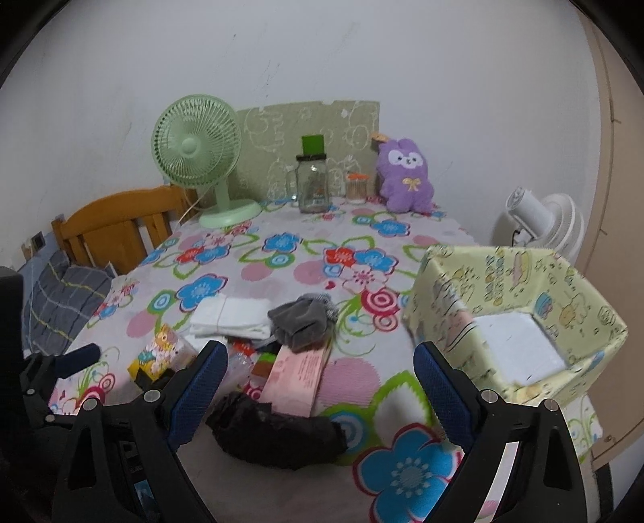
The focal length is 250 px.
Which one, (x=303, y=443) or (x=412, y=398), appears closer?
(x=303, y=443)

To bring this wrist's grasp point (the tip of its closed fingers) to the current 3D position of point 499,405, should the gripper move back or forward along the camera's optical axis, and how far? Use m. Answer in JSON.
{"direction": "back", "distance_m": 0.072}

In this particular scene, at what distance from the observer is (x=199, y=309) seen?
0.246 meters

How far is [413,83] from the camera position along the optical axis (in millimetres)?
499

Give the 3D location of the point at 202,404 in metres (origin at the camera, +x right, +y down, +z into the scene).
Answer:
(-0.046, 0.050, 0.080)

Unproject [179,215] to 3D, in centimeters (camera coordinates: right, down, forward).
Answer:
(-45.1, -19.5, 69.0)

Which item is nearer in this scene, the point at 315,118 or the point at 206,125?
the point at 206,125

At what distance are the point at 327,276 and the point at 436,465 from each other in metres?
0.280

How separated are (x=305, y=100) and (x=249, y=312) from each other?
1.961 ft

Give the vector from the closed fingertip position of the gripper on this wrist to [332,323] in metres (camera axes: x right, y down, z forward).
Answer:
(0.010, 0.005, 0.085)

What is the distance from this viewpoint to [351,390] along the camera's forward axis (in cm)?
20.7

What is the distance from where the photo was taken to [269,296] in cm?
32.9

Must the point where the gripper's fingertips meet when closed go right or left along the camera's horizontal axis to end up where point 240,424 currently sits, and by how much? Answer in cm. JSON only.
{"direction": "left", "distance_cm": 5.6}

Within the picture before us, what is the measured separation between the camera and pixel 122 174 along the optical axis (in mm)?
634

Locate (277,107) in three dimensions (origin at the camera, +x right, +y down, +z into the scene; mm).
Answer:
(-116, -465, 561)

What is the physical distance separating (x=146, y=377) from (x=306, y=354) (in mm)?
164

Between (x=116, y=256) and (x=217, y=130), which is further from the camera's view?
(x=116, y=256)

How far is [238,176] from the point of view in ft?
2.212

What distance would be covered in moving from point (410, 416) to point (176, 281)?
15.51 inches

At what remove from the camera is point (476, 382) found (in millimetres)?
110

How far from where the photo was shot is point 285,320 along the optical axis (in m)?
0.203

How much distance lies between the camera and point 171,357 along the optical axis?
200 mm

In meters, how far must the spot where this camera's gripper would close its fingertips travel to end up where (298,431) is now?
0.070

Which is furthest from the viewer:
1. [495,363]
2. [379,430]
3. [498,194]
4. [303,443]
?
[498,194]

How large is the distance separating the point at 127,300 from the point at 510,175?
43.13 inches

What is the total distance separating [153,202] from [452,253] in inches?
33.71

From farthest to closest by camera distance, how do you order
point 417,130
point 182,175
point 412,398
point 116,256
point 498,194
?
point 116,256
point 498,194
point 417,130
point 182,175
point 412,398
